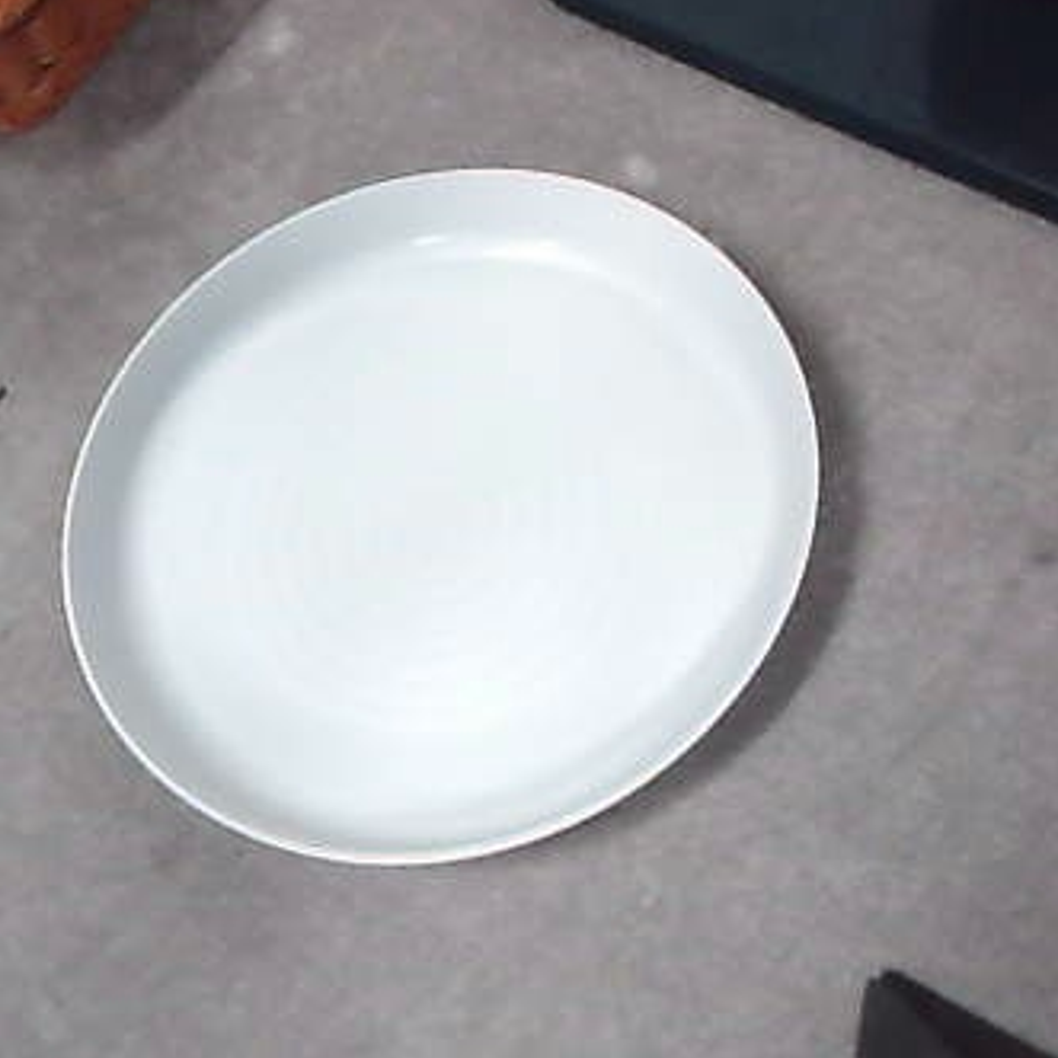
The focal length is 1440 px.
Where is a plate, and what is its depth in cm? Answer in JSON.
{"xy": [439, 509], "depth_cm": 36.3}
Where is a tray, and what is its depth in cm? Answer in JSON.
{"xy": [944, 59], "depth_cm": 36.7}
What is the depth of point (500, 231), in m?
0.382
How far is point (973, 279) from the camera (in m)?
0.349
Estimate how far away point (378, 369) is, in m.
0.382
